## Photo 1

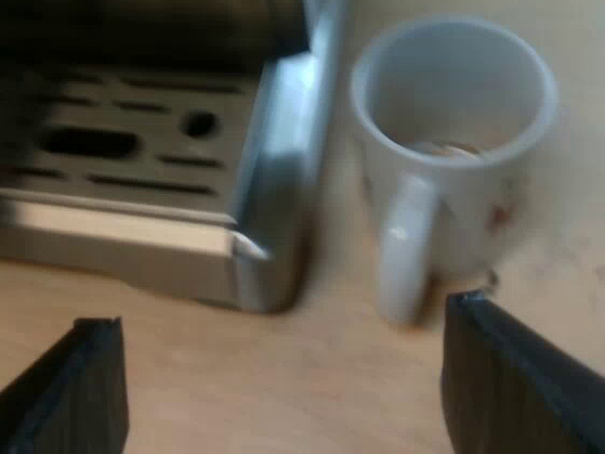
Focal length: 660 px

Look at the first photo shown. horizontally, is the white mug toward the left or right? Right
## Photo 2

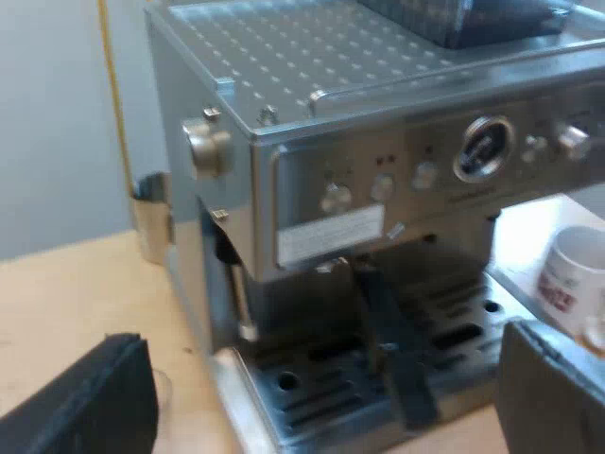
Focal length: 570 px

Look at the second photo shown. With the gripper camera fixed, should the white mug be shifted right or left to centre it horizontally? Left
